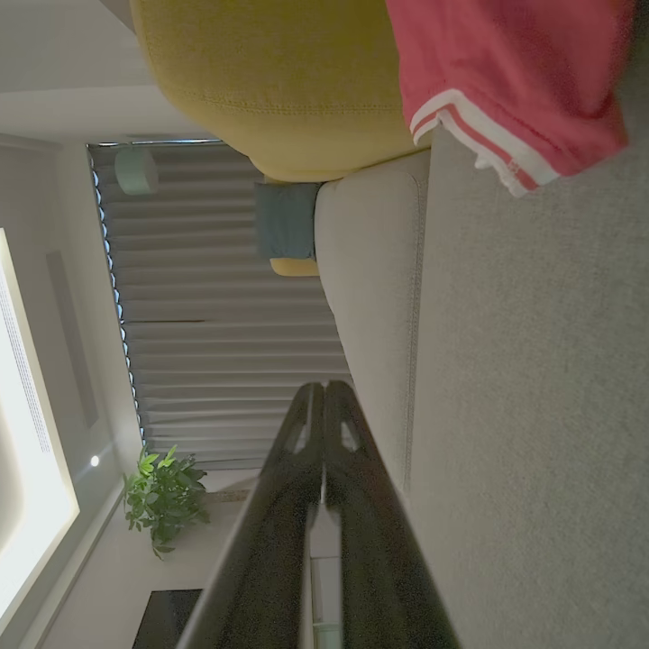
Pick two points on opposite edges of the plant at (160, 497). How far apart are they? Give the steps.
True span ~ 67.7 cm
Edge pixels: (129, 523), (196, 468)
Span in pixels = sqrt((196 - 129)**2 + (523 - 468)**2) = 87 px
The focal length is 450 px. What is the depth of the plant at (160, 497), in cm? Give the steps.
Depth = focal length * true span / span in pixels = 450 * 67.7 / 87 = 350.2 cm
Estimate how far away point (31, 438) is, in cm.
328.4
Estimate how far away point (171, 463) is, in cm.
376.6
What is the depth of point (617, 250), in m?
0.153
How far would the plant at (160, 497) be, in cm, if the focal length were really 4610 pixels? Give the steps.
Depth = focal length * true span / span in pixels = 4610 * 67.7 / 87 = 3587.3 cm
